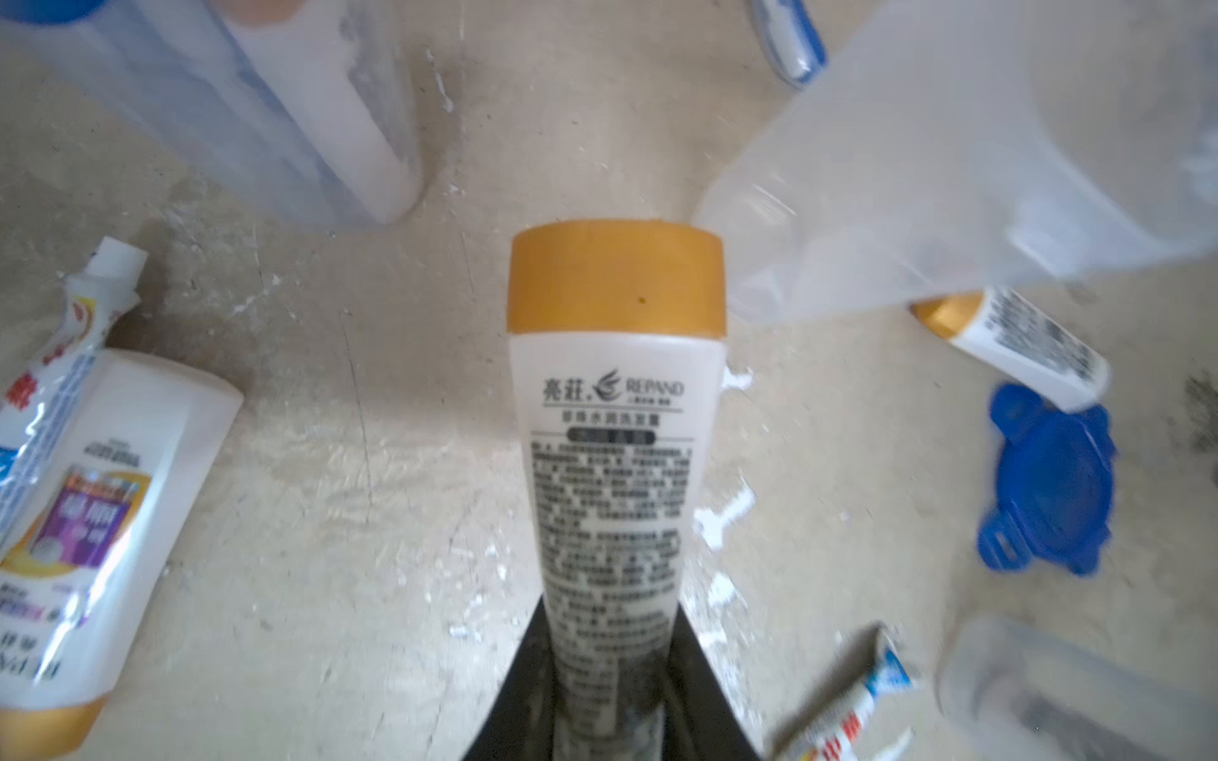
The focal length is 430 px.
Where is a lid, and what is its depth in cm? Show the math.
Pixel: (619, 276)
Endpoints: (509, 275), (724, 280)
Size in pixels = sqrt((724 - 509)^2 + (280 - 275)^2) = 215 px
Real size ≈ 3.8 cm
Distance from the camera = focal length * real size / size in pixels = 430 * 3.8 / 215 = 7.6 cm
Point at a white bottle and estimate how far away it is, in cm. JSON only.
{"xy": [991, 323], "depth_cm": 22.3}
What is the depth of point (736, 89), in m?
0.217
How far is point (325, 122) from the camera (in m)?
0.106
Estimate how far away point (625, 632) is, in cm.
7.0
